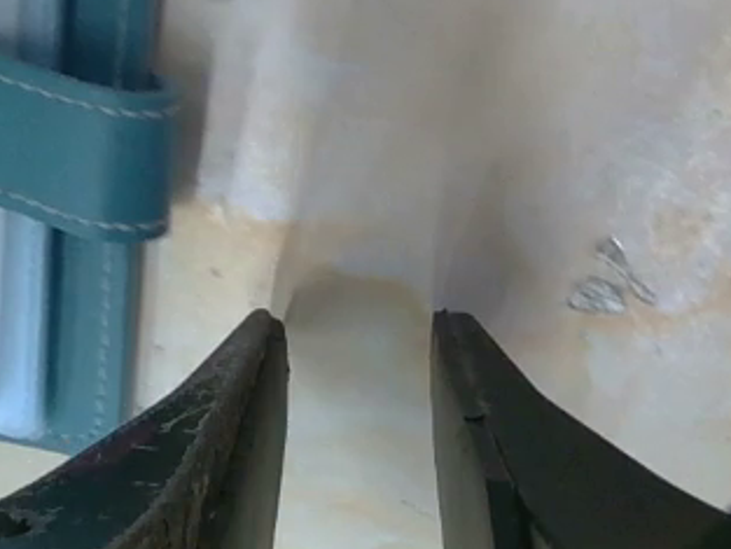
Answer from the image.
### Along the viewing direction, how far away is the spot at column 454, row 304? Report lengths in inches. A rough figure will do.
6 inches

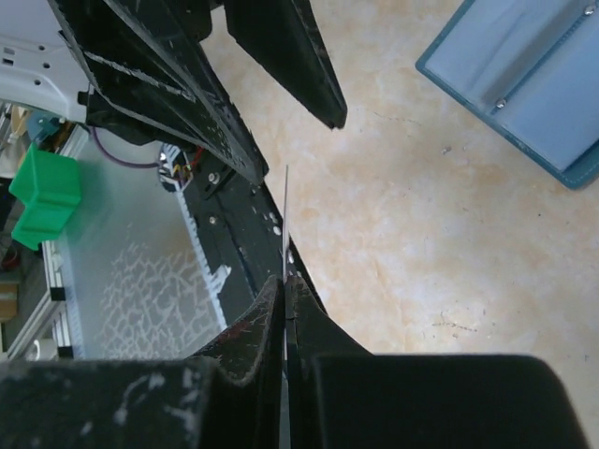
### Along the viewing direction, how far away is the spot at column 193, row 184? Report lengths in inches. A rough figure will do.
20 inches

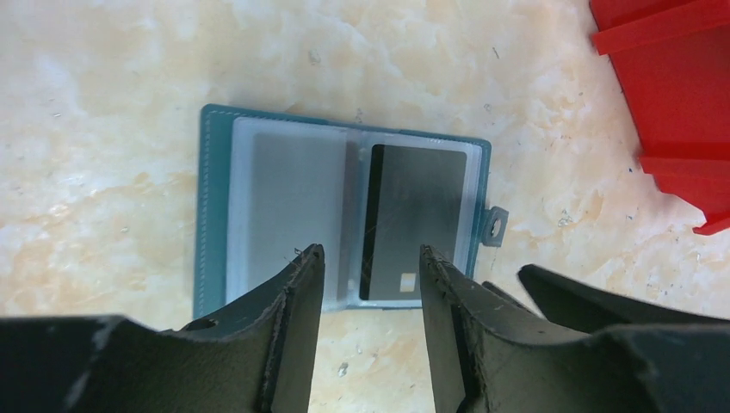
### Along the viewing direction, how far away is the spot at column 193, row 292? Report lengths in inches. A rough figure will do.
7 inches

